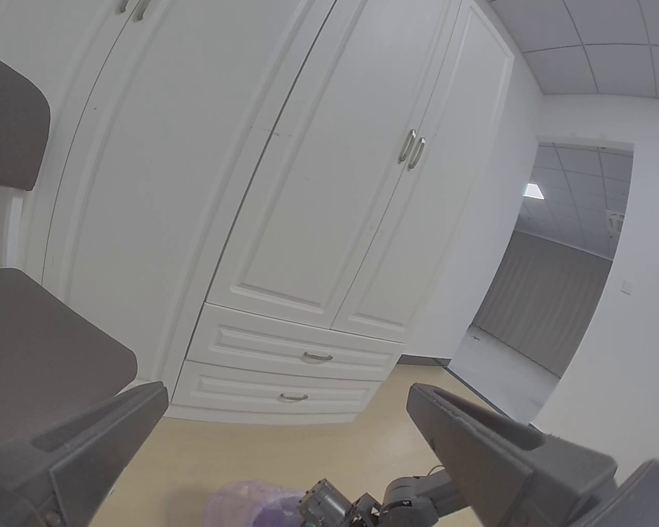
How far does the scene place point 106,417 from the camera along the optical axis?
52 mm

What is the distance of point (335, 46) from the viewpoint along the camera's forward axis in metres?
0.553

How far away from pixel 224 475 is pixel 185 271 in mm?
596

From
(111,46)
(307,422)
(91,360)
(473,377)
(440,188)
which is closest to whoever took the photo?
(91,360)

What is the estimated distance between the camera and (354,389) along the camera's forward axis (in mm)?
1005

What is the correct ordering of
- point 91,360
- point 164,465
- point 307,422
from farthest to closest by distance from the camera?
1. point 307,422
2. point 164,465
3. point 91,360

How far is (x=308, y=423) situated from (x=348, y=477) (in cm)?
26.3

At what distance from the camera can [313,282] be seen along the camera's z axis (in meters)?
0.746

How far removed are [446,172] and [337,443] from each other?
108.0cm

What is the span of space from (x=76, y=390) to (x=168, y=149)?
0.473 meters

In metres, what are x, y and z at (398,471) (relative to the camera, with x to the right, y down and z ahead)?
(0.307, 0.835, 0.910)

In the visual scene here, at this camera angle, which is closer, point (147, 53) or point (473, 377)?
point (147, 53)

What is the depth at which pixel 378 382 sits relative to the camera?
1.057 meters

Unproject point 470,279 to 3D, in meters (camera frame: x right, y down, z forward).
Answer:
(1.225, 0.142, 2.203)

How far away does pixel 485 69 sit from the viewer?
81.7 cm

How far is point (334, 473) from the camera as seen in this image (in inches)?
30.94

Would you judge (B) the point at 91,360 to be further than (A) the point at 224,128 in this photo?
No

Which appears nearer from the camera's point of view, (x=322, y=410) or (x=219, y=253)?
(x=219, y=253)

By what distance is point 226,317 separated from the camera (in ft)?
2.133

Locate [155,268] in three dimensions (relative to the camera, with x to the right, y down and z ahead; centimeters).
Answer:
(-39.4, 1.3, 52.5)

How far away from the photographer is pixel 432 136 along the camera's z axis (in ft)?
2.582

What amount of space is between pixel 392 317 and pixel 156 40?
105.5cm

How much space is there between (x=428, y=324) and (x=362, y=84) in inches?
73.69
